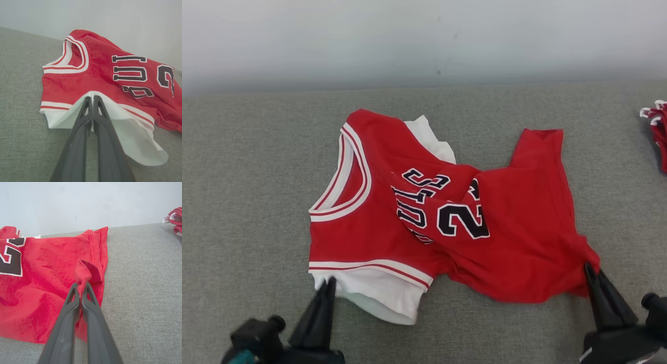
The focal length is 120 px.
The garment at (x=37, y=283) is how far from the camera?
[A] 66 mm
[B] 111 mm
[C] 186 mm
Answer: C
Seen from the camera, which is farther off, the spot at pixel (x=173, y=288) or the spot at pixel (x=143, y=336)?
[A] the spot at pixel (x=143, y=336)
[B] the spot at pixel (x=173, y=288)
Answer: B
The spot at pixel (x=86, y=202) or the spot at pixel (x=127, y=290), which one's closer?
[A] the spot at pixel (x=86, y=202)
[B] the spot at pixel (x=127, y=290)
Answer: B
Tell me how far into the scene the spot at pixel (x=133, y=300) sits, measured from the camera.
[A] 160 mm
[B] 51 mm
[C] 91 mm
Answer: A
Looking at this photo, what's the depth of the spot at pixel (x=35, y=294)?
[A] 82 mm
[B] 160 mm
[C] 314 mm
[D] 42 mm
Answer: B
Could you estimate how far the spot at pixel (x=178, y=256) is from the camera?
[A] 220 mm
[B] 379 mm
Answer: A
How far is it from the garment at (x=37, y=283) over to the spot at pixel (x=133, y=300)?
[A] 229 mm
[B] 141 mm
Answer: B
